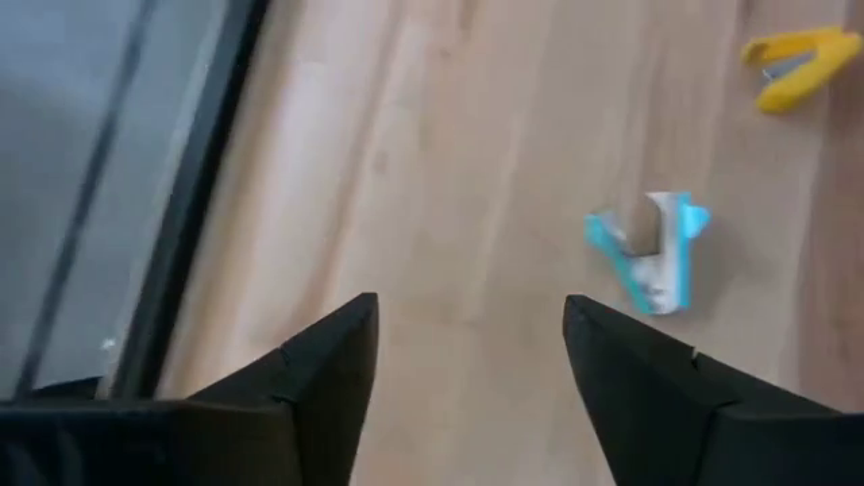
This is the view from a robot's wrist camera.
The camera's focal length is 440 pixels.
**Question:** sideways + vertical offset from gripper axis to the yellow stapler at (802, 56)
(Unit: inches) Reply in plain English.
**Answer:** To line the gripper up with the yellow stapler at (802, 56) in its own frame, it should move 6 inches right and 3 inches up.

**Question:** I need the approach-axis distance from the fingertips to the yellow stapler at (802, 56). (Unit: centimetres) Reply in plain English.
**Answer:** Depth-wise, along the approach, the yellow stapler at (802, 56) lies in front of the fingers by 12 centimetres.

